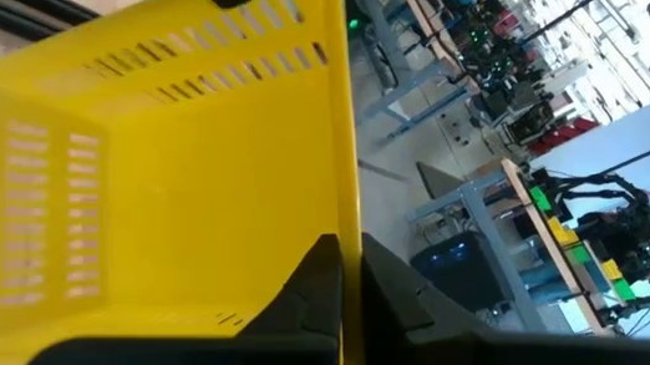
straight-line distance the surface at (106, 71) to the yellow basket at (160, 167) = 0.05m
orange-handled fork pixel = orange-handled fork not visible
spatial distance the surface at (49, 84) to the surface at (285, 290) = 0.19m
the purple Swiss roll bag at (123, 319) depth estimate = no purple Swiss roll bag in this image
